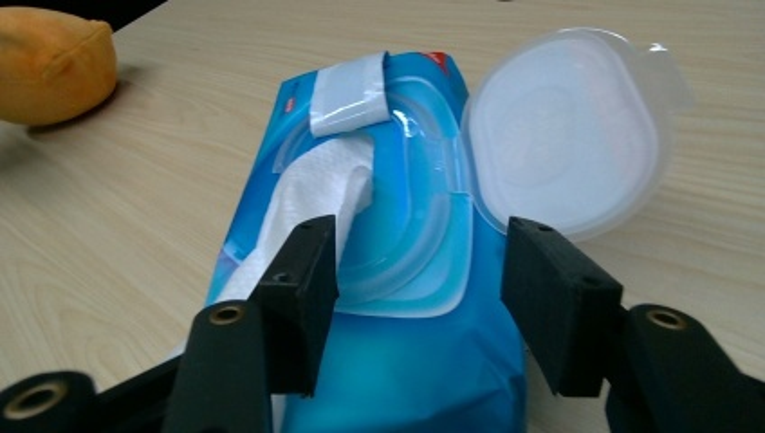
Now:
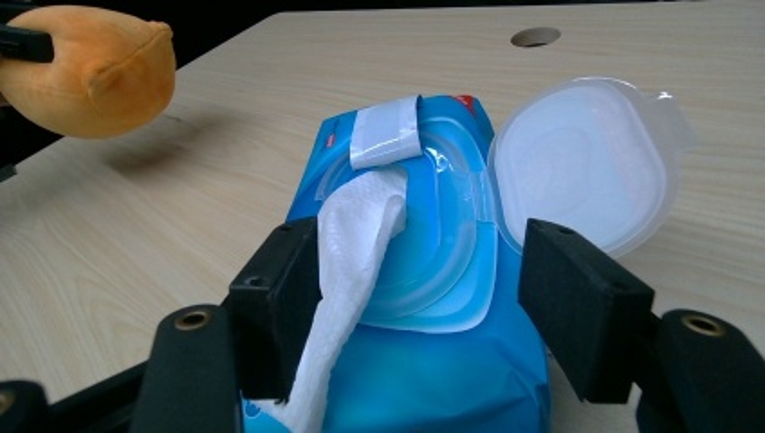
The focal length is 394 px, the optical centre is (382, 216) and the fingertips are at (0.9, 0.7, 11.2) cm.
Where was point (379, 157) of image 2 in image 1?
[343, 123]
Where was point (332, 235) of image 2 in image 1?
[290, 213]
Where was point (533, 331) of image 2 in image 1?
[511, 324]
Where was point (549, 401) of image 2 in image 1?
[524, 393]
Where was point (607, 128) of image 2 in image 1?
[592, 87]
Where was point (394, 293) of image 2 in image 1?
[361, 274]
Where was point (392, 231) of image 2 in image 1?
[357, 207]
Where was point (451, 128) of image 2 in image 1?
[422, 89]
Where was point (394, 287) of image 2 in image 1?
[361, 268]
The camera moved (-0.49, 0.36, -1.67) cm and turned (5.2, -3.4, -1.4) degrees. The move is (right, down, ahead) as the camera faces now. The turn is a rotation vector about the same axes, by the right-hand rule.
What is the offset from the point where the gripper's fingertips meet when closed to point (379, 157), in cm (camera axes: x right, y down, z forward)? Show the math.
In image 1: (343, 123)
Lens distortion: small, but the shift is too small to rely on once the turn is undone
Depth ≈ 19.8 cm
Right of the camera = (x − centre x) × depth / focal length = (379 − 382) × 19.8 / 394 = -0.2 cm
Down from the camera = (y − centre y) × depth / focal length = (157 − 216) × 19.8 / 394 = -3.0 cm
From the fingertips = (right, down, depth) − fingertips = (-0.2, -3.0, 19.8) − (0.9, 0.7, 11.2) = (-1.1, -3.7, 8.6) cm
Would closing now pinch that exact spot? no
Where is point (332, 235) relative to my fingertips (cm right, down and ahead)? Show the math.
In image 1: (290, 213)
Lens distortion: small
Corrected for the turn = (290, 213) rotated by (-5.2, 3.4, 1.4) degrees = (314, 247)
Shift in x = 314 − 332 = -18 px
Pixels from centre = 314 − 382 = -68 px
Depth = (focal length × move right − pixels from centre × move ahead) / shift = (394 × (-0.49) − (-68) × (-1.67)) / (-18) = (-193.06 − 113.56) / (-18) = -306.62 / (-18) = 17.0 cm
Right of the camera = (x − centre x) × depth / focal length = (332 − 382) × 17.0 / 394 = -2.2 cm
Down from the camera = (y − centre y) × depth / focal length = (235 − 216) × 17.0 / 394 = 0.8 cm
From the fingertips = (right, down, depth) − fingertips = (-2.2, 0.8, 17.0) − (0.9, 0.7, 11.2) = (-3.1, 0.1, 5.8) cm
Would closing now pinch that exact spot? no
